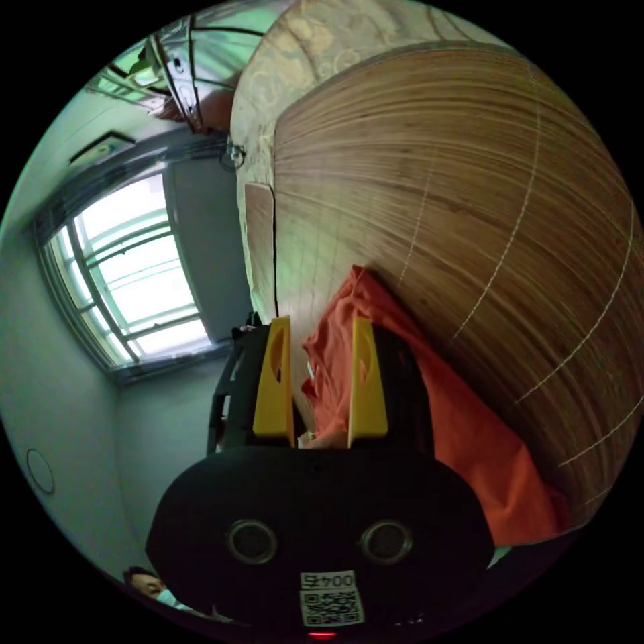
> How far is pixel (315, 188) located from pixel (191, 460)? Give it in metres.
About 3.47 m, straight-line.
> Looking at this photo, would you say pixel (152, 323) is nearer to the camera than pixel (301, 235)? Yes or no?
No
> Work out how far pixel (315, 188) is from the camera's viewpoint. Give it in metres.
It's 0.30 m away.
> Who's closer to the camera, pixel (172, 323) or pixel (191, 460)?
That would be pixel (191, 460).
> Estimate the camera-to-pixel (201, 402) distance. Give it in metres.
Close to 2.69 m.
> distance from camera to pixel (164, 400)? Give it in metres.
2.50 m or so.
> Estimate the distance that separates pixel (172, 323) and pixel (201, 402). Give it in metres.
My estimate is 1.43 m.
